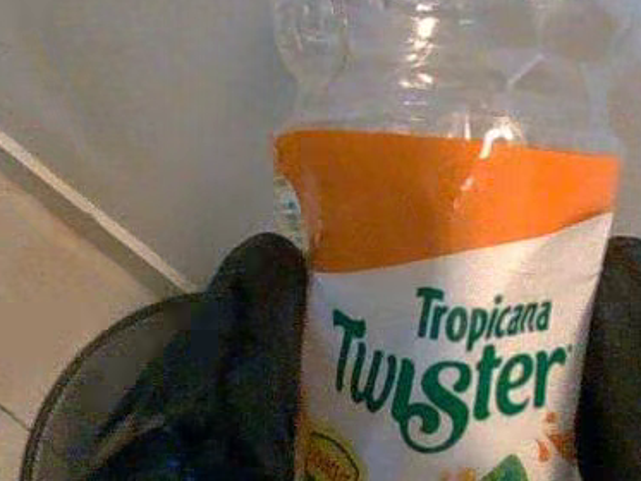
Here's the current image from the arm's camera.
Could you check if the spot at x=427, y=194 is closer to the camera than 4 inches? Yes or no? yes
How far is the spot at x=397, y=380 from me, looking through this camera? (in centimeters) 7.3 centimeters
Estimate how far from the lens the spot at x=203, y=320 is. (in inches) 3.1 inches
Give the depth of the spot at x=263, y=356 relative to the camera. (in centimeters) 7.4 centimeters
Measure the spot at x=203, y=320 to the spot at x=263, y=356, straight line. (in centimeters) 0.9 centimeters
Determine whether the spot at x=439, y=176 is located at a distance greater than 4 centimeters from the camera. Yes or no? yes
